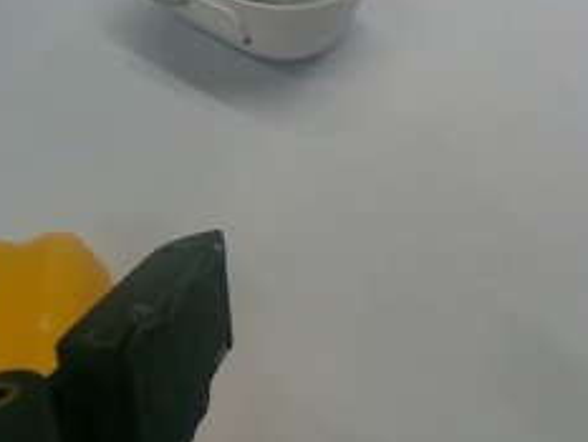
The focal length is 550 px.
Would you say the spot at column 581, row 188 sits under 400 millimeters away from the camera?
yes
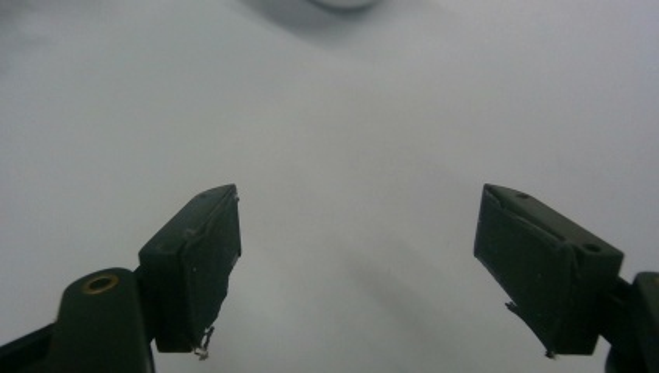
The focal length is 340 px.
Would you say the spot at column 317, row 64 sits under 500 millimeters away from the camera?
yes
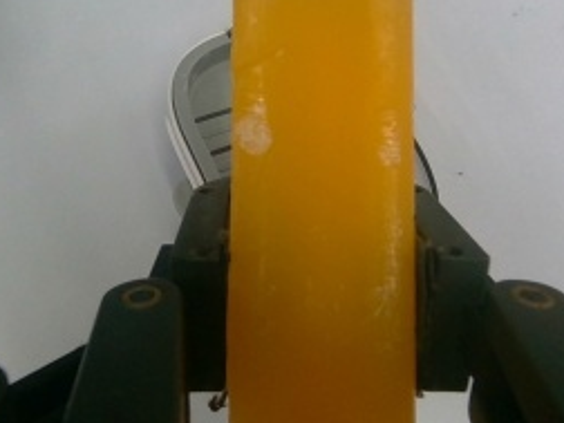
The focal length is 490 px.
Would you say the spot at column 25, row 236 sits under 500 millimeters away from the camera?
yes
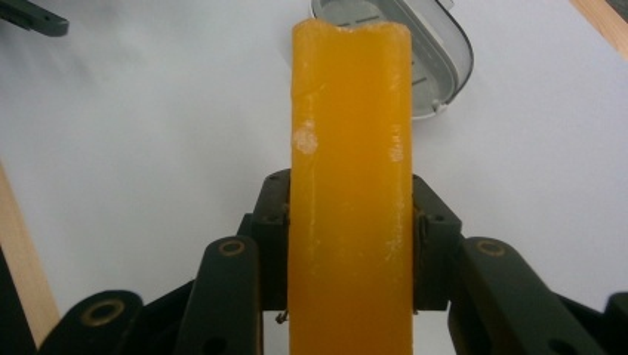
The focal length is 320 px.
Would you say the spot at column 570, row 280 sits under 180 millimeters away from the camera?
no
